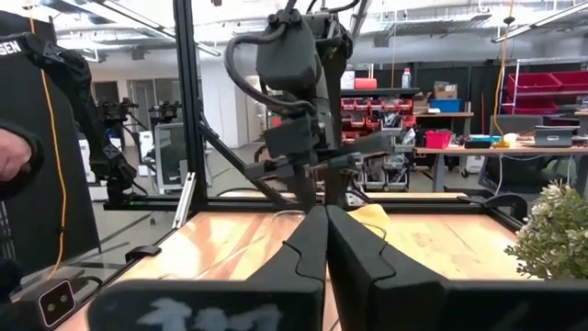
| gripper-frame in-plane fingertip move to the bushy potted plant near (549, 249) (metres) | right: 0.222, then down: 0.110 |
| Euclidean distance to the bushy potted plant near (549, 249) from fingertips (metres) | 0.280 |
